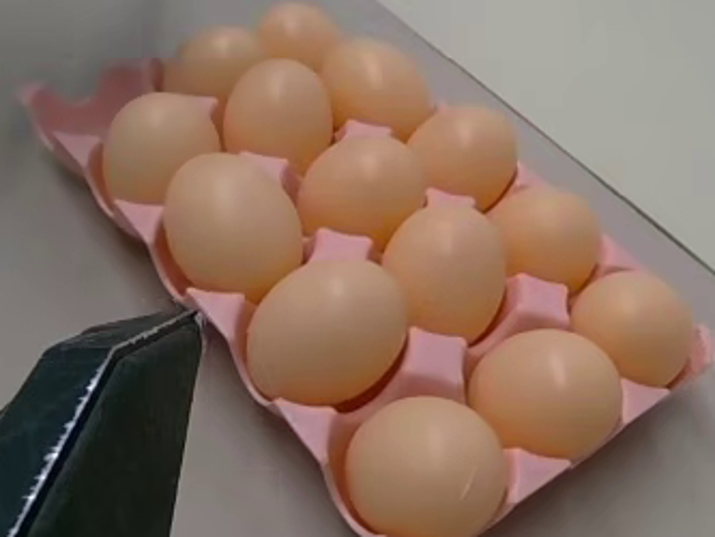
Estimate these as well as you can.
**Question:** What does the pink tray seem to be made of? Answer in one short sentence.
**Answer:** The pink tray seems to be made of plastic.

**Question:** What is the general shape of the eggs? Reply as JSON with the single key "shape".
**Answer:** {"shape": "oval"}

**Question:** Seen from the camera, which is farther off, the carton at 76,129 or point 312,349?
**Answer:** the carton at 76,129

**Question:** Is point 503,132 nearer than 40 centimeters to the camera or not?
**Answer:** yes

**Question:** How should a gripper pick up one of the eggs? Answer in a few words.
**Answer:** Gently, with a light grip

